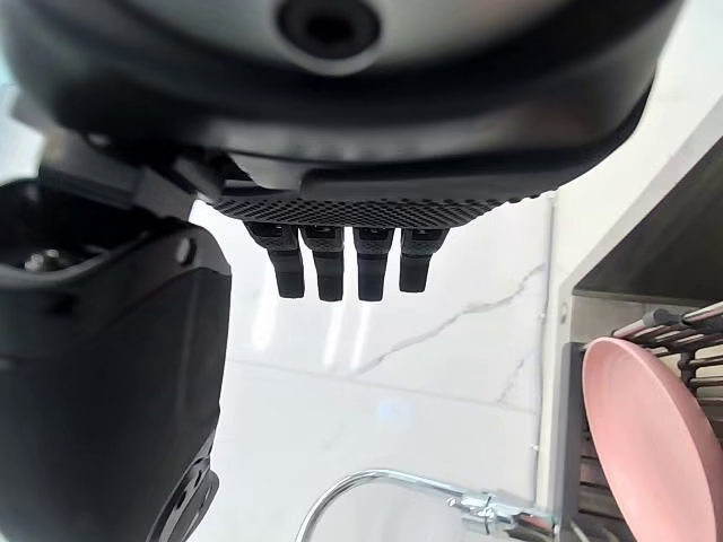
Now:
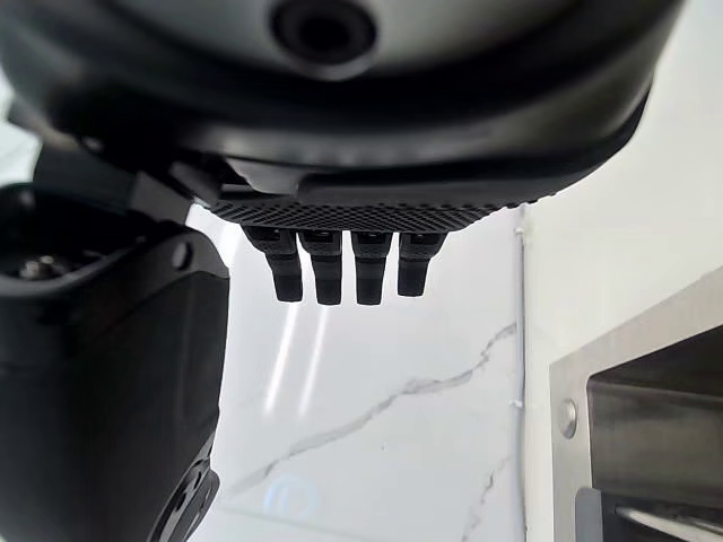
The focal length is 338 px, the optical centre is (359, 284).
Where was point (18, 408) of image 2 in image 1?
on the gripper
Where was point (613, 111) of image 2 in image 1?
on the gripper
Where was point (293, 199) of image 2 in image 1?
on the gripper
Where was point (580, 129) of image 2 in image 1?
on the gripper
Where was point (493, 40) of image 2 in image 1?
on the gripper
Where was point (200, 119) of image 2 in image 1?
on the gripper
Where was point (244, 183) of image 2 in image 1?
on the gripper
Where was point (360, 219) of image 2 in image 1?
on the gripper
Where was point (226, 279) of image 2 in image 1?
on the gripper
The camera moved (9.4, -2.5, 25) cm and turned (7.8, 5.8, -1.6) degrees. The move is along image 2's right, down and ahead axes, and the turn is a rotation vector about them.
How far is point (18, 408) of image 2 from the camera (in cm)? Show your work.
In image 1: it moves with the camera, so can't triangulate
Depth ≈ 4.4 cm
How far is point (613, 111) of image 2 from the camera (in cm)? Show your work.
In image 1: it moves with the camera, so can't triangulate
Depth ≈ 5.0 cm
